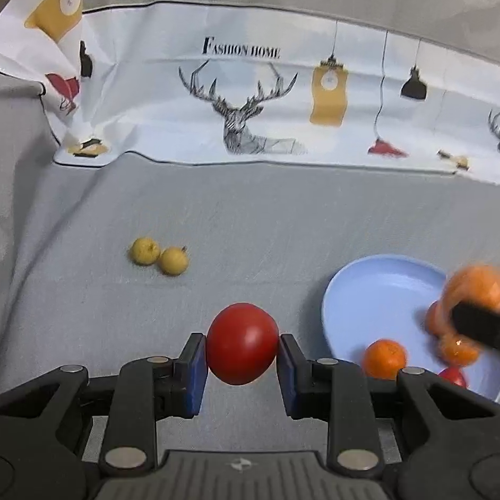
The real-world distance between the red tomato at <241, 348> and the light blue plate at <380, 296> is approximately 29 centimeters.
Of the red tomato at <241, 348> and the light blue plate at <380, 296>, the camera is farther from the light blue plate.
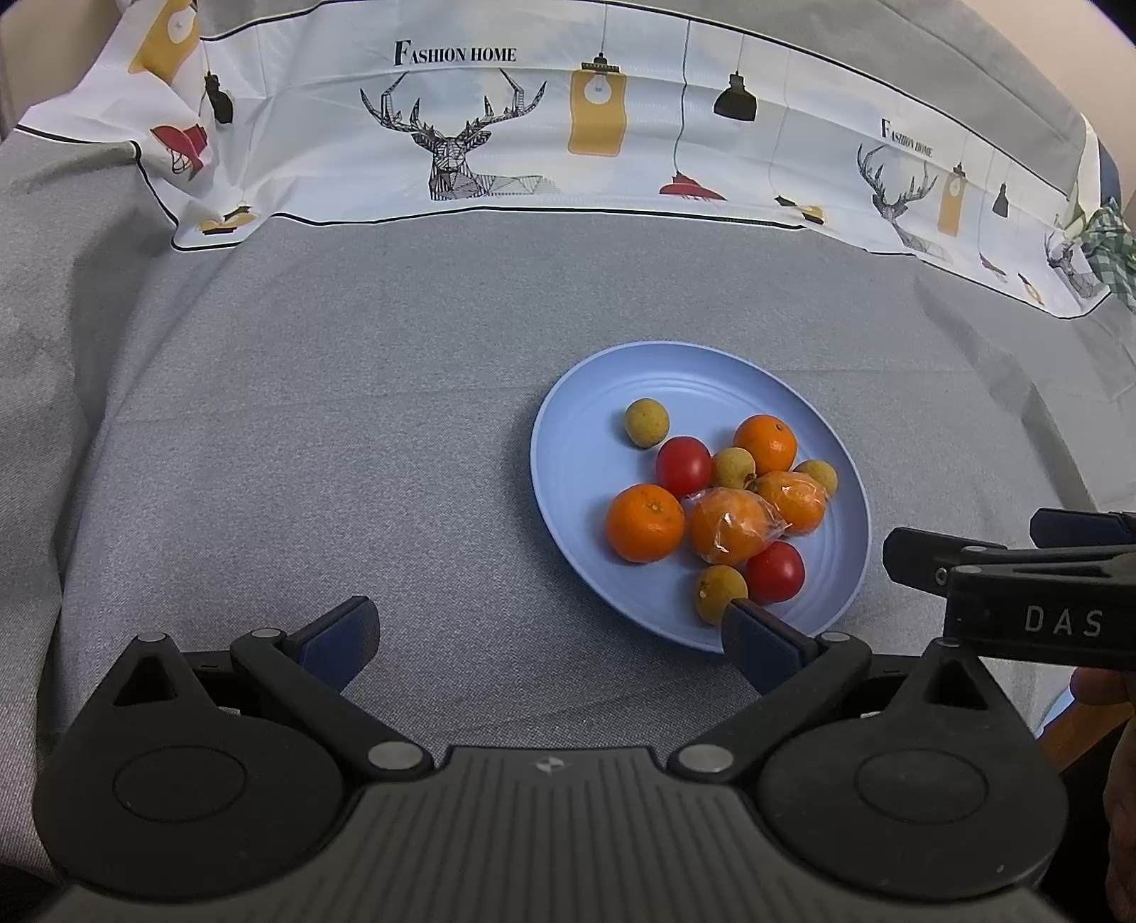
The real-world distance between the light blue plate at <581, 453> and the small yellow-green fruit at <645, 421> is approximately 4 centimeters.
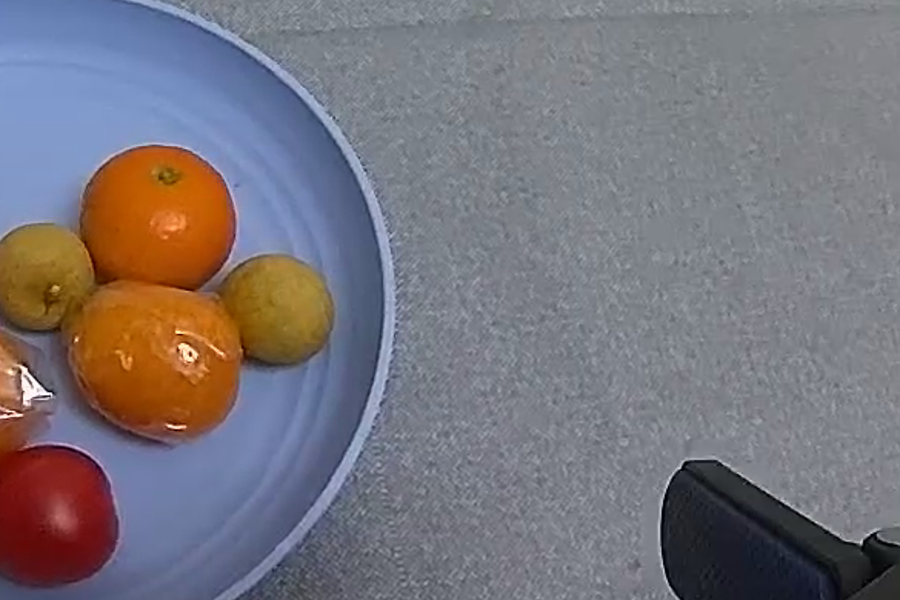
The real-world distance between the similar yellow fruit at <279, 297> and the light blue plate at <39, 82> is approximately 10 centimeters.
